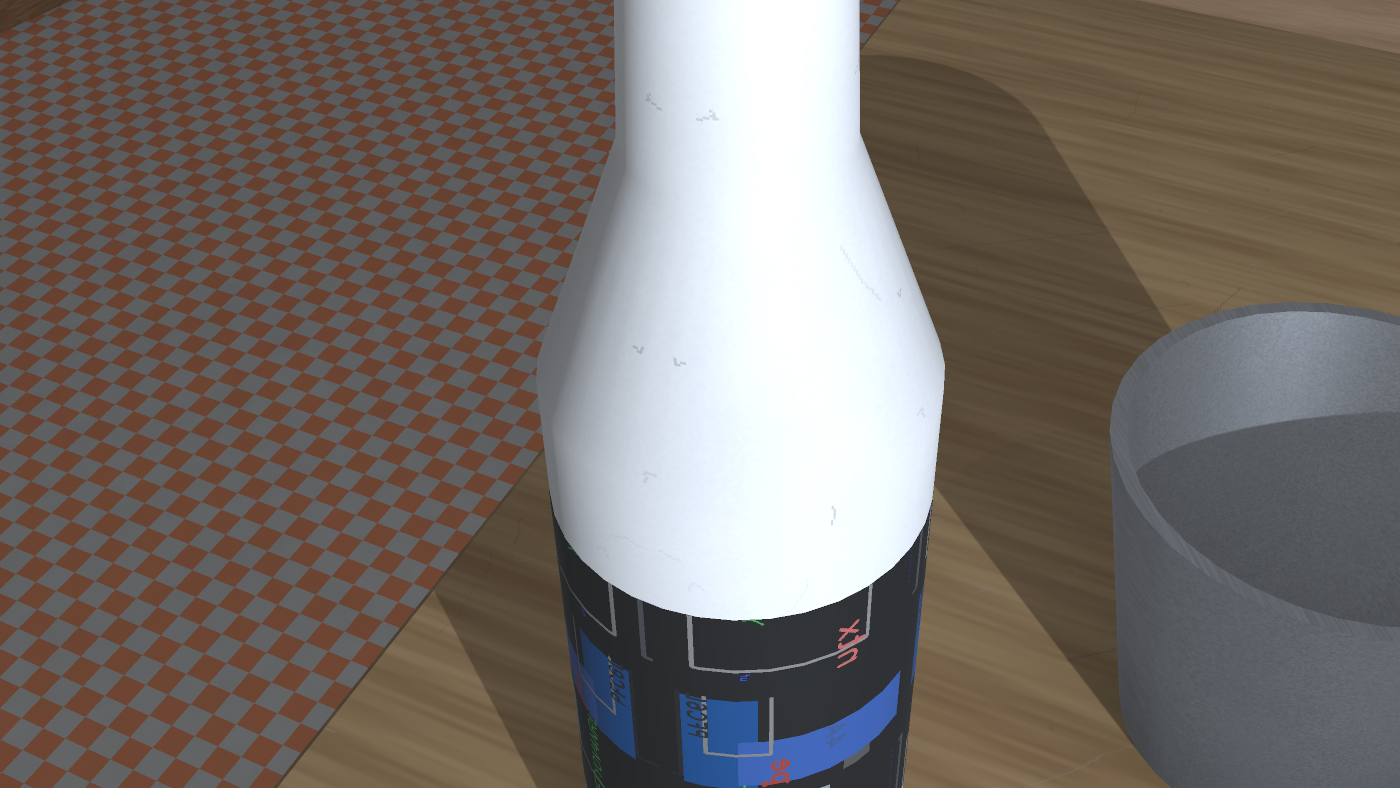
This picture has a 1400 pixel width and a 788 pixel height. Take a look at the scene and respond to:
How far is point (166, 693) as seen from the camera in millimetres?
1503

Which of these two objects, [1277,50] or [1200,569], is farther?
[1277,50]

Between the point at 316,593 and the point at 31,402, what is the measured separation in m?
0.463

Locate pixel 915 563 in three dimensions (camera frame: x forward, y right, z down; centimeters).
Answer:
(24.8, 3.3, 2.6)

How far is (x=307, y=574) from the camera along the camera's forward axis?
5.270ft

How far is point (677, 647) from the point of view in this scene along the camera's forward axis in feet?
0.788

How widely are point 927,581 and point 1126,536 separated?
0.086 metres

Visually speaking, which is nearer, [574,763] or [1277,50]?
[574,763]

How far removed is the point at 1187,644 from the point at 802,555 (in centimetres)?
11.2

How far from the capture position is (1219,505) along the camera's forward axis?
36.1cm

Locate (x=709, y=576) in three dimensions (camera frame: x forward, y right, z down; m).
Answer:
(0.228, 0.001, 0.025)

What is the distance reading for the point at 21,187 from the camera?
210.9 centimetres

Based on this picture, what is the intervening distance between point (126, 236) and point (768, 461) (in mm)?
1959

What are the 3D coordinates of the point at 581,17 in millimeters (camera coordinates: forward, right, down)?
(2396, -174, -553)

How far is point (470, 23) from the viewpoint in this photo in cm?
239.1

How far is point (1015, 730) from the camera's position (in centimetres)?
35.6

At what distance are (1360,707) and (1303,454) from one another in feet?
0.252

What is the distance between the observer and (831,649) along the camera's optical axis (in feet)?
0.795

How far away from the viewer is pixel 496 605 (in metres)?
0.386

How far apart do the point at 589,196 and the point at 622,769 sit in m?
1.824

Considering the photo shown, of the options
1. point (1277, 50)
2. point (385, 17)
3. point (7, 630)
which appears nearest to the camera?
point (1277, 50)

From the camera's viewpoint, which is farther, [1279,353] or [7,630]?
[7,630]

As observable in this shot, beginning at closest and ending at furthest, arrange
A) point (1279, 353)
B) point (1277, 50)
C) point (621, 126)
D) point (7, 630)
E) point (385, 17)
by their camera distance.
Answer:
point (621, 126)
point (1279, 353)
point (1277, 50)
point (7, 630)
point (385, 17)
